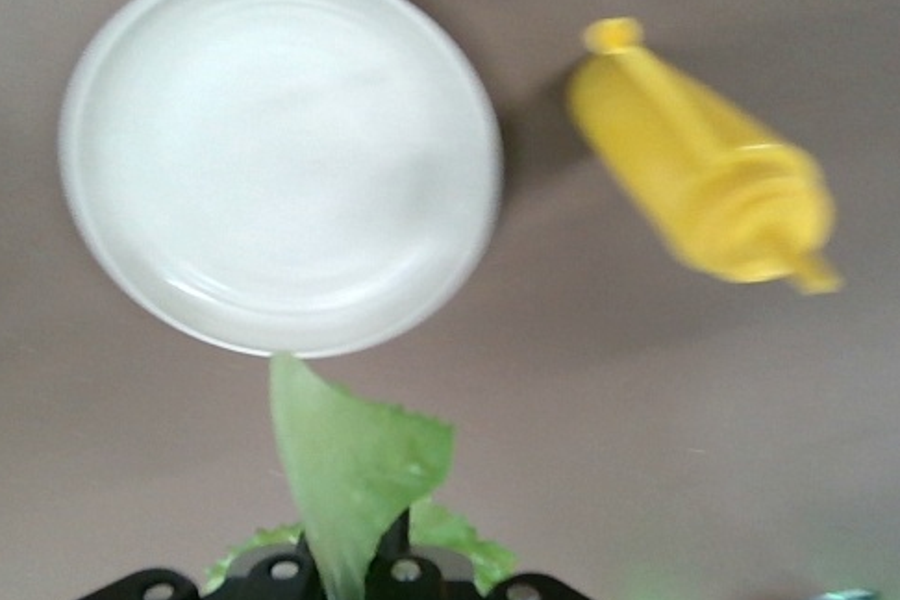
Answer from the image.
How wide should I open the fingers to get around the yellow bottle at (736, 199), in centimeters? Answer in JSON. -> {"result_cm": 4.8}
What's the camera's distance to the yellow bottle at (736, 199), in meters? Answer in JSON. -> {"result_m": 0.215}
